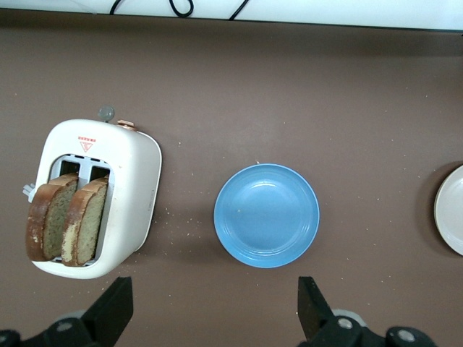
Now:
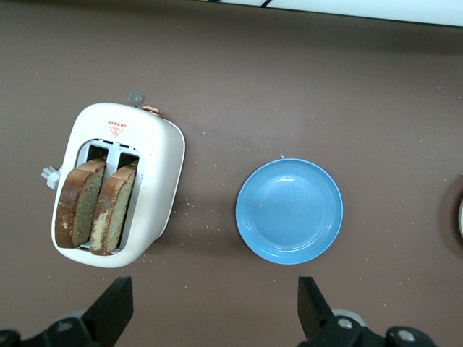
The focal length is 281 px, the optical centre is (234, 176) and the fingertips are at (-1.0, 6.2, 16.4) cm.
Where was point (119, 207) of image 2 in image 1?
[90, 219]
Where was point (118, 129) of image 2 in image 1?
[88, 144]
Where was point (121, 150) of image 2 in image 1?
[93, 163]
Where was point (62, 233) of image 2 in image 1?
[33, 247]
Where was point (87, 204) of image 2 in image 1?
[60, 217]
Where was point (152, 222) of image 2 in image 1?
[127, 232]
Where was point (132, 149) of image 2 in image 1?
[102, 162]
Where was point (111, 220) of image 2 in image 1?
[80, 231]
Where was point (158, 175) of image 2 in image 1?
[129, 186]
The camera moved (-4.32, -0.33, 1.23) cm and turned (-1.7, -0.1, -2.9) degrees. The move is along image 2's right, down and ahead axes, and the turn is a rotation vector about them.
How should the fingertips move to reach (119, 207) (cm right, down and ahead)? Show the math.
In image 1: (90, 219)
Lens distortion: small
With the camera's turn undone = (90, 219) rotated by (1.7, 0.1, 2.9) degrees = (89, 203)
Parallax in x = 89 - 119 = -30 px
Pixels from centre = 89 - 234 = -145 px
Depth = (focal length * move right - pixels from centre * move ahead) / parallax = (281 * (-4.32) - (-145) * 1.23) / (-30) = (-1213.92 - (-178.35)) / (-30) = -1035.57 / (-30) = 34.5 cm
Right of the camera = (x - centre x) * depth / focal length = (119 - 234) * 34.5 / 281 = -14.1 cm
Down from the camera = (y - centre y) * depth / focal length = (207 - 176) * 34.5 / 281 = 3.8 cm
From the fingertips = (right, down, depth) - fingertips = (-14.1, 3.8, 34.5) - (-1.0, 6.2, 16.4) = (-13.1, -2.4, 18.1) cm
If I closed now, would that point be between the fingertips? no
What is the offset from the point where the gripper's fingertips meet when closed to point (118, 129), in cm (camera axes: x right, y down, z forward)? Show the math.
In image 1: (88, 144)
Lens distortion: small
With the camera's turn undone = (88, 144) rotated by (1.7, 0.1, 2.9) degrees = (90, 128)
Parallax in x = 90 - 118 = -28 px
Pixels from centre = 90 - 234 = -144 px
Depth = (focal length * move right - pixels from centre * move ahead) / parallax = (281 * (-4.32) - (-144) * 1.23) / (-28) = (-1213.92 - (-177.12)) / (-28) = -1036.8 / (-28) = 37.0 cm
Right of the camera = (x - centre x) * depth / focal length = (118 - 234) * 37.0 / 281 = -15.3 cm
Down from the camera = (y - centre y) * depth / focal length = (129 - 176) * 37.0 / 281 = -6.2 cm
From the fingertips = (right, down, depth) - fingertips = (-15.3, -6.2, 37.0) - (-1.0, 6.2, 16.4) = (-14.3, -12.4, 20.6) cm
If I closed now, would that point be between the fingertips? no
